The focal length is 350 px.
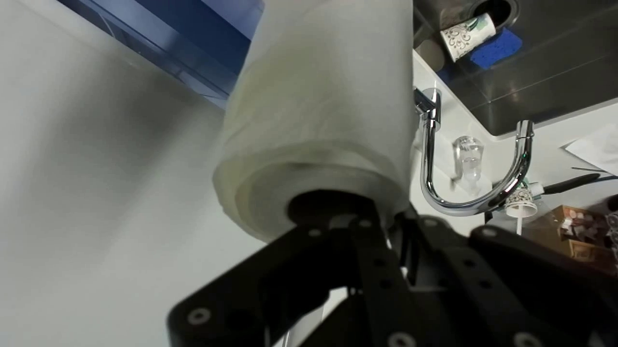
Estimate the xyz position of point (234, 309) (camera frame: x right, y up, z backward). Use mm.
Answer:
(-19, -33, -87)

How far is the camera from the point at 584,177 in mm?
1093

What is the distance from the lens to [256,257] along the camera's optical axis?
0.11 meters

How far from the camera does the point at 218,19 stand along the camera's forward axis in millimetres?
738

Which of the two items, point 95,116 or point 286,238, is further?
point 95,116

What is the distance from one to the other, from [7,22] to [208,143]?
308mm

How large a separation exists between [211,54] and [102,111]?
36.9cm

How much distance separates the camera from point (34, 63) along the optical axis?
1.562ft

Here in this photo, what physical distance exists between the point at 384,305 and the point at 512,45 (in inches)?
42.13

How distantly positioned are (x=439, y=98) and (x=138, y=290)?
2.592ft

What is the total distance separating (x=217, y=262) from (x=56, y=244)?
22.3 cm

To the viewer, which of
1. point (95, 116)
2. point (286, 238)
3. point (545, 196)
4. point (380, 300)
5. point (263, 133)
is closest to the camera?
point (380, 300)

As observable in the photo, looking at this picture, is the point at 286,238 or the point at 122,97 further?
the point at 122,97

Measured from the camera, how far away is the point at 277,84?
0.15 m

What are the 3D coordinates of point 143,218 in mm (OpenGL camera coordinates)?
(-246, -64, -520)

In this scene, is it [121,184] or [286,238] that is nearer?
[286,238]

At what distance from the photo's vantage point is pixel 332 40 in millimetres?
157

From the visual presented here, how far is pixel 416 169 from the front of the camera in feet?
3.06

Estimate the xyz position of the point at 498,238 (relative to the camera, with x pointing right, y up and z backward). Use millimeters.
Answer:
(62, -21, -118)

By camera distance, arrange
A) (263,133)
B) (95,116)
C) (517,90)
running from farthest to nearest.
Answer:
(517,90) → (95,116) → (263,133)

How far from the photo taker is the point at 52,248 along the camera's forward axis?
1.434ft

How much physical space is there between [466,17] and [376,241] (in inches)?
38.72

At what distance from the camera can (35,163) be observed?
0.45 meters
